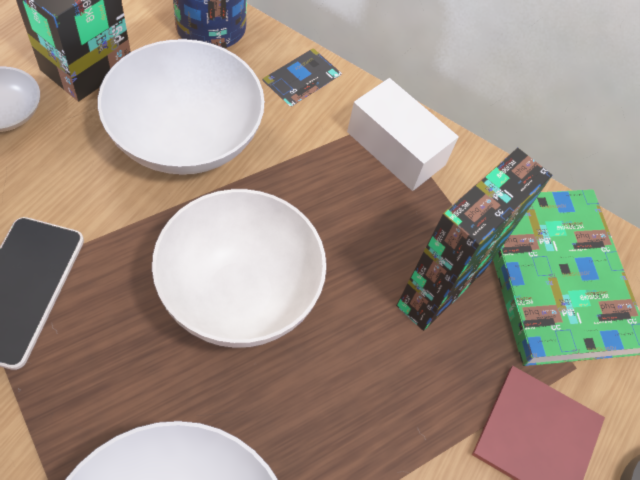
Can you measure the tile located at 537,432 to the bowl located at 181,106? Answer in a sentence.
From the tile located at 537,432 to the bowl located at 181,106 it is 20.3 inches.
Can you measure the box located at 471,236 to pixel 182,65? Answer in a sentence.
From the box located at 471,236 to pixel 182,65 it is 16.6 inches.
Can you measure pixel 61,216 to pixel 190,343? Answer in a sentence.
From pixel 61,216 to pixel 190,343 it is 7.7 inches.
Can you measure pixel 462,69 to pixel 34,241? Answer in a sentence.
From pixel 462,69 to pixel 34,241 it is 26.7 inches.
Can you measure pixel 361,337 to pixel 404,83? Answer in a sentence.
From pixel 361,337 to pixel 404,83 it is 23.5 inches.
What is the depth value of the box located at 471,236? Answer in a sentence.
The estimated depth of the box located at 471,236 from the camera is 21.1 inches.
